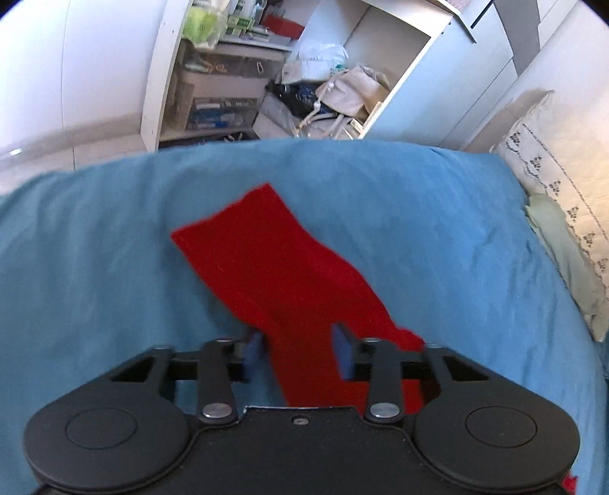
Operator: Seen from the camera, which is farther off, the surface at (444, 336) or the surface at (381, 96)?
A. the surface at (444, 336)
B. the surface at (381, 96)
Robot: B.
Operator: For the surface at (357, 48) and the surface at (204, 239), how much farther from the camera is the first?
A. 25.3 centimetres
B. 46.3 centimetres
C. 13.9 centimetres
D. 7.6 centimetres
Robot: B.
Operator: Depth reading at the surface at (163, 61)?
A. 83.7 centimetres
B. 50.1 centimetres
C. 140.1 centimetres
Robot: B.
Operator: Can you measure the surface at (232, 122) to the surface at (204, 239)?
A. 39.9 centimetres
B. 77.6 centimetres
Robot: B.
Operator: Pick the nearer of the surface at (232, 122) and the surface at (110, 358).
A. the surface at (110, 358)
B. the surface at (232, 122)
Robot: A.
